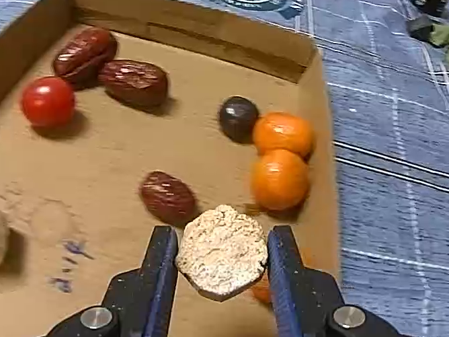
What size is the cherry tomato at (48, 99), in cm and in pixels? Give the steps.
True span ≈ 2.8 cm
Opposite edges: (48, 77), (48, 128)
Apparent span = 128 - 77 = 51 px
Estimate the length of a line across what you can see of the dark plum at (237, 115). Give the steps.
True span ≈ 2.8 cm
Opposite edges: (230, 139), (244, 97)
Apparent span = √((244 - 230)² + (139 - 97)²) = 44 px
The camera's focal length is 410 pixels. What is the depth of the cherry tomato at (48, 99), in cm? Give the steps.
Distance from the camera = focal length × true span / apparent span = 410 × 2.8 / 51 = 22.5 cm
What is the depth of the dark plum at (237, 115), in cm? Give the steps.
Distance from the camera = focal length × true span / apparent span = 410 × 2.8 / 44 = 26.1 cm
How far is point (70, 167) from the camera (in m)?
0.213
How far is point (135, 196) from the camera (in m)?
0.211
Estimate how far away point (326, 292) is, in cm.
8.9
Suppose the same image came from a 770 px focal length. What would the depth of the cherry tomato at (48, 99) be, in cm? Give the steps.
Distance from the camera = focal length × true span / apparent span = 770 × 2.8 / 51 = 42.3 cm
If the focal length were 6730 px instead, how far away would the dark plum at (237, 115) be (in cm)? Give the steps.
Distance from the camera = focal length × true span / apparent span = 6730 × 2.8 / 44 = 428.3 cm
